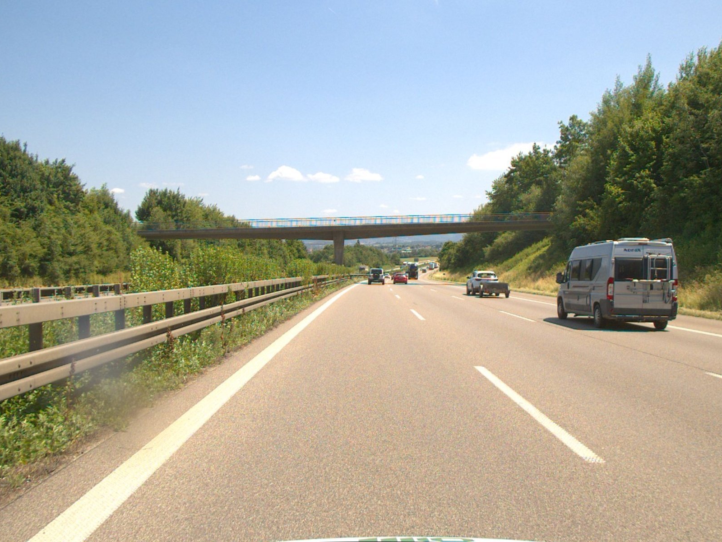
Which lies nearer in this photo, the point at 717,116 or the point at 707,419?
the point at 707,419

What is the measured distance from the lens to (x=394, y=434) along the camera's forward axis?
6788mm

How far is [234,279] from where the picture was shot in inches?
739

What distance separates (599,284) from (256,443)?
17.1m

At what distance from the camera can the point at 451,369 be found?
36.9 ft

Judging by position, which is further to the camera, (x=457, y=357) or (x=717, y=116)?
(x=717, y=116)

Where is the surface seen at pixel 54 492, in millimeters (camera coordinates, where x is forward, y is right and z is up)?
(4965, -2062, -1421)

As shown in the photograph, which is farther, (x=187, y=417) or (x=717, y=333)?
(x=717, y=333)

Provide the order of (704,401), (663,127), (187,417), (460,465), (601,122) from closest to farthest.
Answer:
(460,465) → (187,417) → (704,401) → (663,127) → (601,122)

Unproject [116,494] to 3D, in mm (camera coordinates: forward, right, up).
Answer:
(4894, -1626, -1415)

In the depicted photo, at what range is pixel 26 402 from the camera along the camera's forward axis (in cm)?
697

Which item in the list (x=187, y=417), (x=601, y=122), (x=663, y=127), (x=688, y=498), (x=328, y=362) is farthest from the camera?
(x=601, y=122)

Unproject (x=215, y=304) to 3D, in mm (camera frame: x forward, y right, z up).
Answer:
(16759, -3340, -725)

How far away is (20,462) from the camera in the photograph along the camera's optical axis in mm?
5440

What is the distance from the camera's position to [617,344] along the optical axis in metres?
15.4

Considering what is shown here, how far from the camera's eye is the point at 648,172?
2135 inches

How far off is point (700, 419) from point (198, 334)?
9098 millimetres

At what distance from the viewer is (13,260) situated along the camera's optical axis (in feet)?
171

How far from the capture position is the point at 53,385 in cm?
751

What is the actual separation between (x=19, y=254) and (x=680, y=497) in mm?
54990

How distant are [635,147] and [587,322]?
41.6 metres

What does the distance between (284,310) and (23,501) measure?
17.9m

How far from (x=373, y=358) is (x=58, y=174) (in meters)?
60.8
